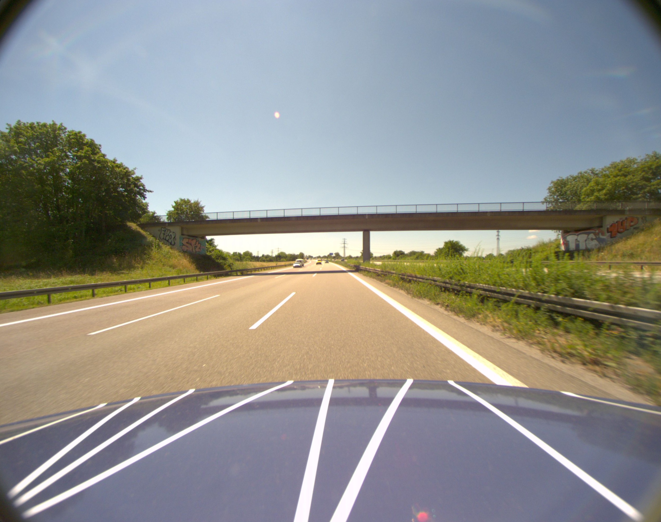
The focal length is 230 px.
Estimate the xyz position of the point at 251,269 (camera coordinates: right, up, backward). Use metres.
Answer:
(-12.98, -0.86, -37.32)

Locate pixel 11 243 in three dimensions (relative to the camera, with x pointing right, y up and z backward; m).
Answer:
(-31.20, 1.93, -22.64)

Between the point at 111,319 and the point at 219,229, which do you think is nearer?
the point at 111,319

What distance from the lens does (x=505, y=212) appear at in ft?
87.9

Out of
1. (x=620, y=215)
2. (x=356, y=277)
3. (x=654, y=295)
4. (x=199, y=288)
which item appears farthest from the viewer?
(x=620, y=215)

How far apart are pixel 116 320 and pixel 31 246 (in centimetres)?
2871

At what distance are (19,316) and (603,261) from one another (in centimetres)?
4148

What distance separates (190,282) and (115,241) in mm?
14978

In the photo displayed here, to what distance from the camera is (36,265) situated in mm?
24427

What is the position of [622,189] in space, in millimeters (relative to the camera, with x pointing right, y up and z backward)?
(39978, 10217, -31967)

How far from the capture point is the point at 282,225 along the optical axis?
32482mm

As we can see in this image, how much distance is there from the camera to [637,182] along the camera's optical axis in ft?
107

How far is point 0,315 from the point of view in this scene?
30.0 feet

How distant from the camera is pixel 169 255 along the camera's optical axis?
29.3m

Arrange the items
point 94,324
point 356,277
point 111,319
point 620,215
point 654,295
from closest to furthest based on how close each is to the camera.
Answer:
1. point 654,295
2. point 94,324
3. point 111,319
4. point 356,277
5. point 620,215

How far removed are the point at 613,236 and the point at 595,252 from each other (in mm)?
3359

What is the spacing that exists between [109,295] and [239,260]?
31100mm

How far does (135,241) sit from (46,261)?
752cm

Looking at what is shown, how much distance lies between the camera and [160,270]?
25788mm

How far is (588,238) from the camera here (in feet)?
91.3

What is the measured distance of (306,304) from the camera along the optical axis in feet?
28.7

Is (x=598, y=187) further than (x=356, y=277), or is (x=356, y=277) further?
(x=598, y=187)
